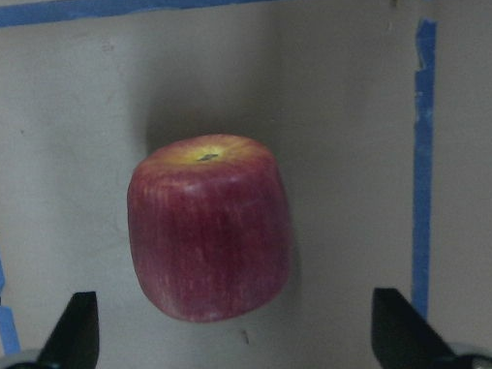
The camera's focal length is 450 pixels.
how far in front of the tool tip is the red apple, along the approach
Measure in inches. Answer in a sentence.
To be level with the red apple, the gripper must still advance 0.5 in.
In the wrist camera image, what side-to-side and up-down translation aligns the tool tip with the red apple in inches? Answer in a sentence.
To line the gripper up with the red apple, it should move 0.3 in left and 0.9 in up.
